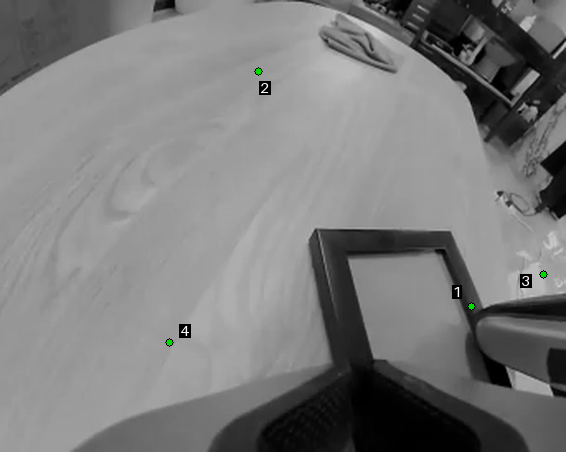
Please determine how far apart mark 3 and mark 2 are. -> The distance separating mark 3 and mark 2 is roughly 1634 mm.
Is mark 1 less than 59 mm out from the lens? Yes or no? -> No
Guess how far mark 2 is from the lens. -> Along the camera's viewing axis, mark 2 is 251 mm out.
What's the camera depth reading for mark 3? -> Mark 3 sits 878 mm from the camera.
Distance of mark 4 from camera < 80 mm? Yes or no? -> No
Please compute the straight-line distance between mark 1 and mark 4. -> The straight-line distance between mark 1 and mark 4 is 163 mm.
